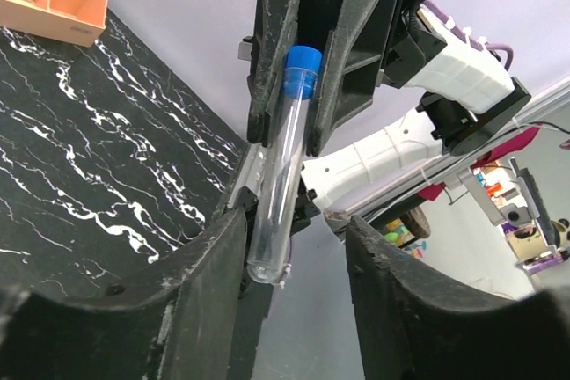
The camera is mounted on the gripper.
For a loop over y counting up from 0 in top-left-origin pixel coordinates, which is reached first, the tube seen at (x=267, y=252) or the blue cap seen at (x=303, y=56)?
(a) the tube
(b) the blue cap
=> (b) the blue cap
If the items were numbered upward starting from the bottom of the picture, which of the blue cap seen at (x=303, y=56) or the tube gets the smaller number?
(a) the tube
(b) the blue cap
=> (a) the tube
